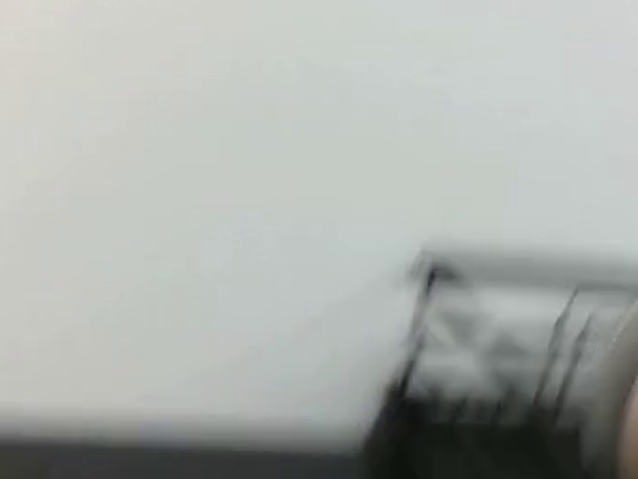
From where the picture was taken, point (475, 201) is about 70.2 cm away.
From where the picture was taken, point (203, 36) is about 63.8 cm away.
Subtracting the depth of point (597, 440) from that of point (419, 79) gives 9.1 cm.
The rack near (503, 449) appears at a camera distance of 70.7 cm.
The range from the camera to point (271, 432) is 71.9 cm.
